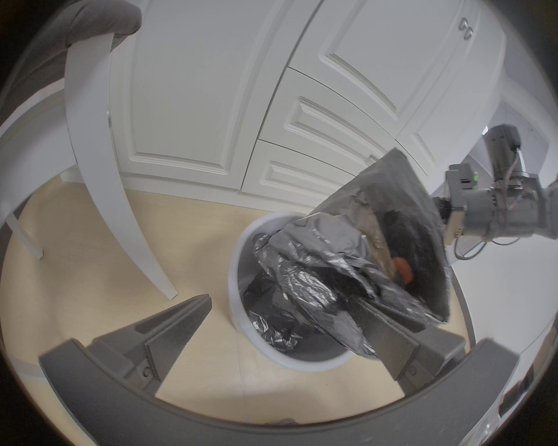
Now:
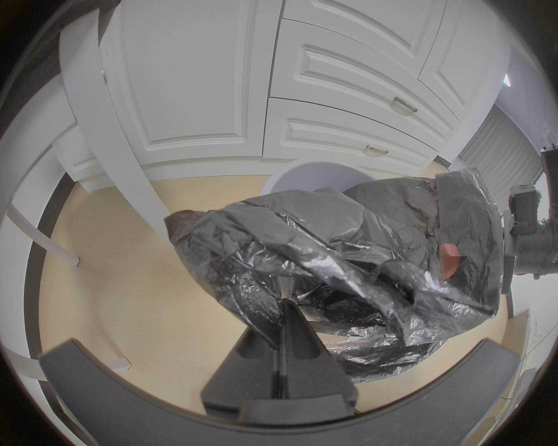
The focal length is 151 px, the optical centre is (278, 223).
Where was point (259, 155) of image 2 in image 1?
[238, 188]
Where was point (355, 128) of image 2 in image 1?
[329, 177]
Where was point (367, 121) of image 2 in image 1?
[341, 172]
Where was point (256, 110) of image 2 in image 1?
[243, 148]
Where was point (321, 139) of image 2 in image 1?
[297, 183]
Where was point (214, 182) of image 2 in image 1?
[190, 205]
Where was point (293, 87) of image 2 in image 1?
[281, 134]
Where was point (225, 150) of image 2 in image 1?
[207, 178]
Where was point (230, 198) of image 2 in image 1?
[203, 224]
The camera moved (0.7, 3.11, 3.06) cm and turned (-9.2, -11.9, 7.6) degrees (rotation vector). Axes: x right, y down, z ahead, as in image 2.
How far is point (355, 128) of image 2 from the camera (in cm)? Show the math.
Match in image 1: (329, 177)
Lens distortion: too large to triangulate
Depth: about 37.5 cm
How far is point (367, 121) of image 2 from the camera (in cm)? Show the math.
Match in image 1: (341, 172)
Lens distortion: too large to triangulate
Depth: about 35.3 cm
